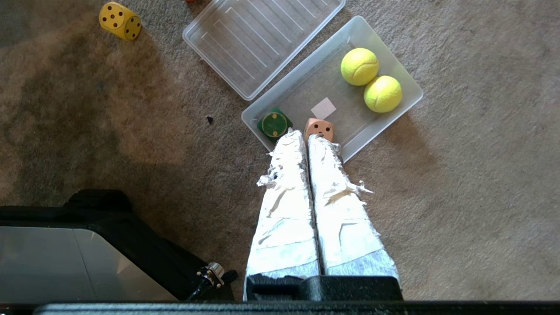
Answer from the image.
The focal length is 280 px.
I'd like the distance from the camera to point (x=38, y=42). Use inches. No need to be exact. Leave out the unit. 22
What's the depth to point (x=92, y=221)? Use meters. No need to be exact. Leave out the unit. 0.33
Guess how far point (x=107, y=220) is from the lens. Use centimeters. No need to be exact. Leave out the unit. 34
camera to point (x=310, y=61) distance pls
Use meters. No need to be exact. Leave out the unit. 0.54
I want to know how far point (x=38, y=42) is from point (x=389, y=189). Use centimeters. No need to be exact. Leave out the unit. 78
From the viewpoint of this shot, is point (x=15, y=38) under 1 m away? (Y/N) Y
